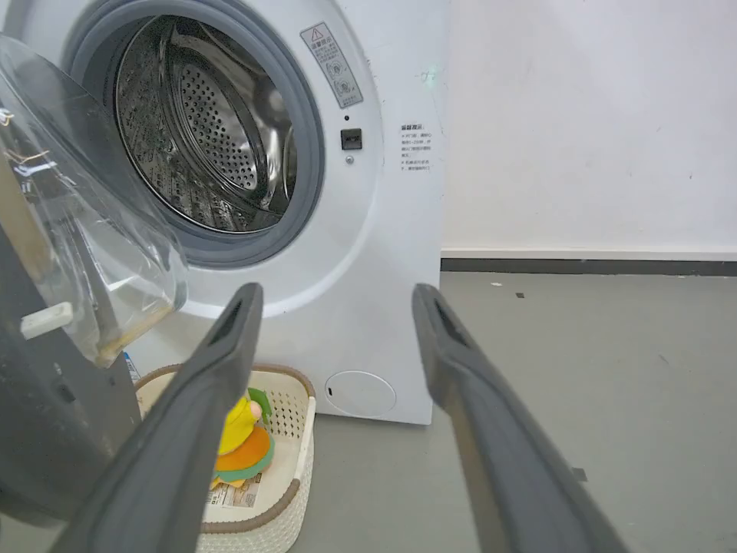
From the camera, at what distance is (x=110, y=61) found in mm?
415

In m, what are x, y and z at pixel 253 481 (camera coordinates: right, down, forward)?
(-0.176, 0.318, 0.561)

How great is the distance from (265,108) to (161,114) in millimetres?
222

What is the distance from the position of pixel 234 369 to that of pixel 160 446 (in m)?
0.02

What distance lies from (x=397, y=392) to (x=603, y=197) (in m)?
0.66

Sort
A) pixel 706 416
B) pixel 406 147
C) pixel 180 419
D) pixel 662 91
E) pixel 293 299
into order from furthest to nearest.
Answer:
1. pixel 662 91
2. pixel 706 416
3. pixel 293 299
4. pixel 406 147
5. pixel 180 419

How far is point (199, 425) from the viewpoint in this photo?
0.07 meters

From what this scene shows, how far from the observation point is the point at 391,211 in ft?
1.39

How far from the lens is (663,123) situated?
78.7 centimetres

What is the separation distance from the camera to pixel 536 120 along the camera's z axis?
2.670ft

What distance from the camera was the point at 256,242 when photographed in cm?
49.2

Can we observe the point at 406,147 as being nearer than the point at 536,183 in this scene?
Yes

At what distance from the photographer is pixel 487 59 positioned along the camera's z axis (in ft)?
2.52

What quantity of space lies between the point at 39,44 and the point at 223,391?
0.55m

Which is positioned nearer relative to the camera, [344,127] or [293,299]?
[344,127]

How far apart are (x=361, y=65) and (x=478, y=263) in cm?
72.1

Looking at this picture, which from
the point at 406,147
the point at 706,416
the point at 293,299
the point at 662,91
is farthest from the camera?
the point at 662,91

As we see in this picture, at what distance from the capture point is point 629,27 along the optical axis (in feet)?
2.34

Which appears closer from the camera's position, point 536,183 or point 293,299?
point 293,299

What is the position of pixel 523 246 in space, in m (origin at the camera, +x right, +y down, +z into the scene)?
(0.377, -0.071, 0.962)

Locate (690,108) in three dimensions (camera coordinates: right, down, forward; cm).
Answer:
(62.9, -32.8, 76.9)

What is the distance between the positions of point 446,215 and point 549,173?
0.24 meters

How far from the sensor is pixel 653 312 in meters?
0.87
